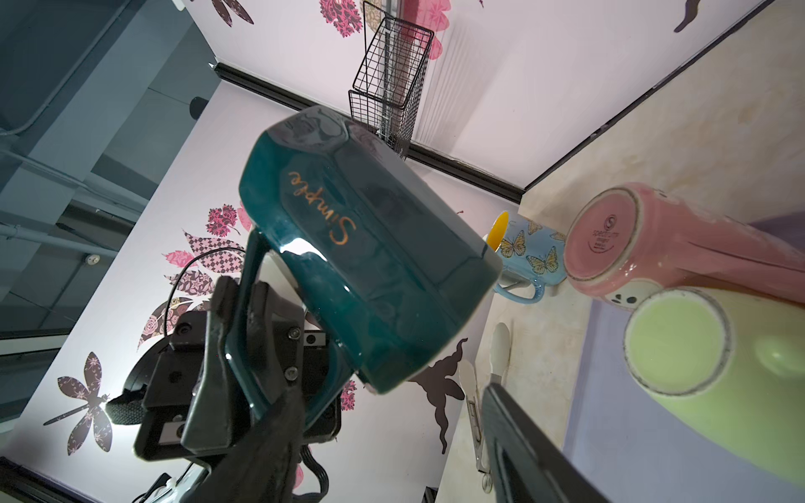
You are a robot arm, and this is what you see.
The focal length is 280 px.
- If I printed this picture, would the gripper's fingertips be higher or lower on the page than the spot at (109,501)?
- higher
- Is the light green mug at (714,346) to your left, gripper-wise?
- no
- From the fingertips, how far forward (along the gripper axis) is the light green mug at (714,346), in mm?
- 40 mm
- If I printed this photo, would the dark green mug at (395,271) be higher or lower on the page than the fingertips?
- higher
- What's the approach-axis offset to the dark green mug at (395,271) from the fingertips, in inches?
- 1.0 in
